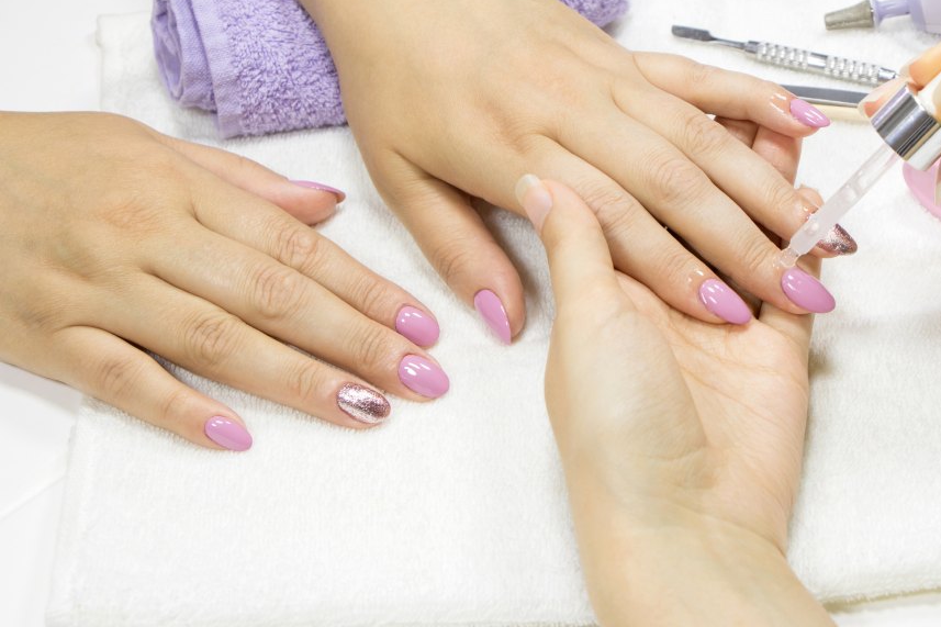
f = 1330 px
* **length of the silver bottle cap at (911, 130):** 2.4 centimeters
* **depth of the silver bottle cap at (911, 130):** 40.7 centimeters
